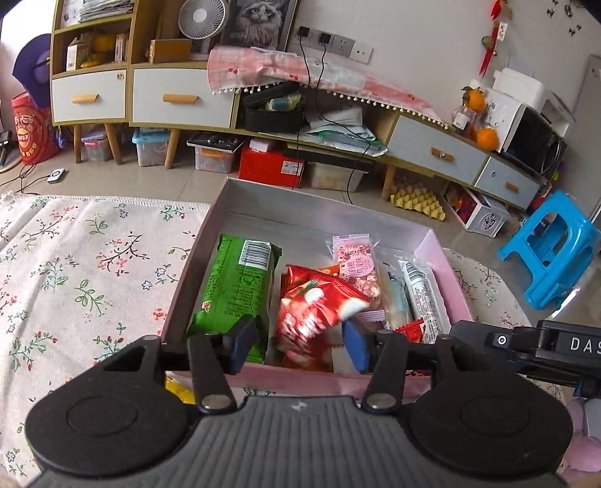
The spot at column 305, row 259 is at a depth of 287 mm.
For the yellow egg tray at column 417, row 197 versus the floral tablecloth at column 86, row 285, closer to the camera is the floral tablecloth.
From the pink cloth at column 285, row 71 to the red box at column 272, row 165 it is 338 mm.
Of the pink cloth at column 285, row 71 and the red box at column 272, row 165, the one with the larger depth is the red box.
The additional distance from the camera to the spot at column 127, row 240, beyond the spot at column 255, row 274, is 46 mm.
